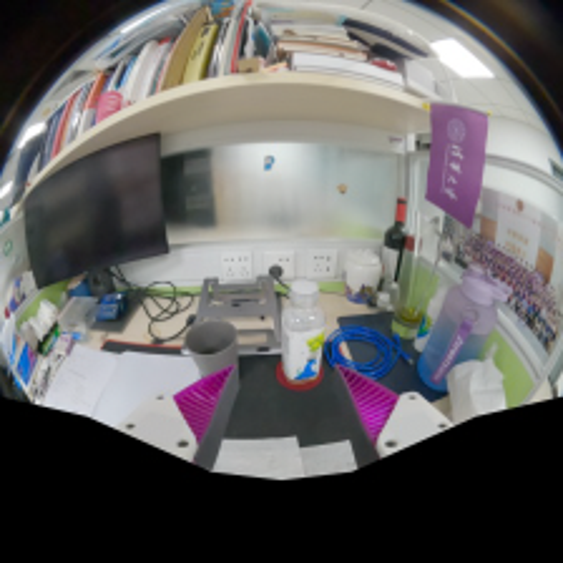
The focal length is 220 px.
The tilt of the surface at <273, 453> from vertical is 89°.
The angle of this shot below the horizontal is 28°.
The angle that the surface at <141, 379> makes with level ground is 0°.
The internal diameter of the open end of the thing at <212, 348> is 0.077 m.
